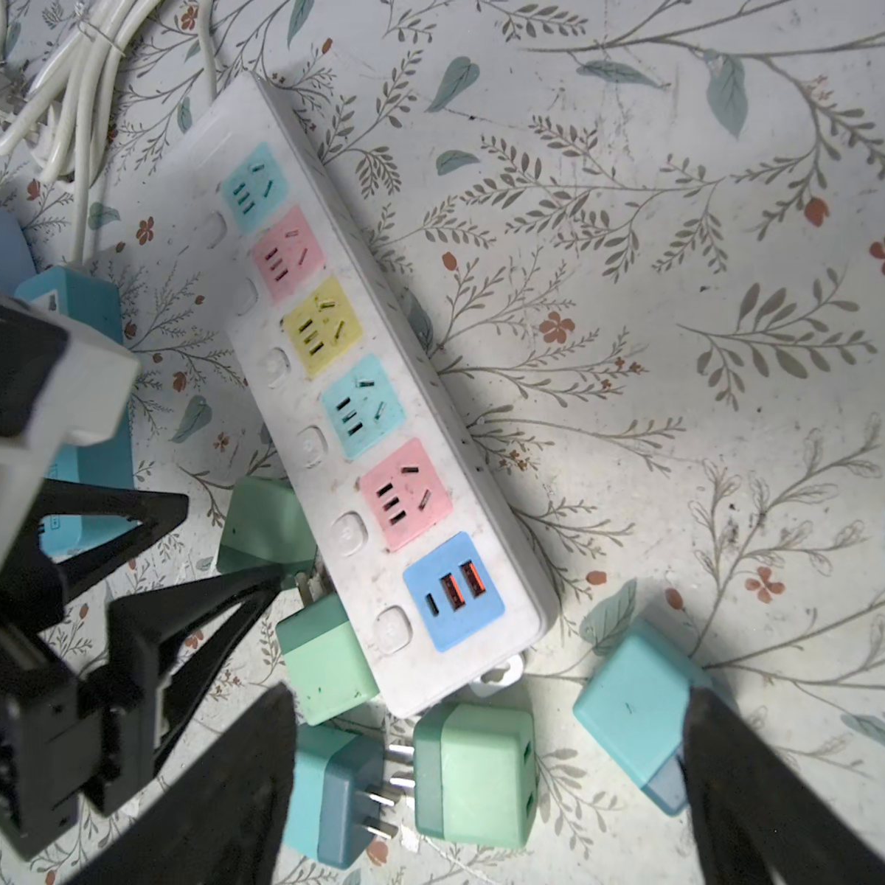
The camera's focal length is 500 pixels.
**In 'from the camera, the green plug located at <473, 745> is on the ___ of the pale blue square socket block located at <630, 708>', which option is incorrect, right or left? Format: JSON**
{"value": "right"}

**Suppose wrapping paper unrolled sideways across the frame reached the white power strip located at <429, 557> first and the pale blue square socket block located at <630, 708> second. Which edge, right or left, did it start at? Format: JSON**
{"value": "left"}

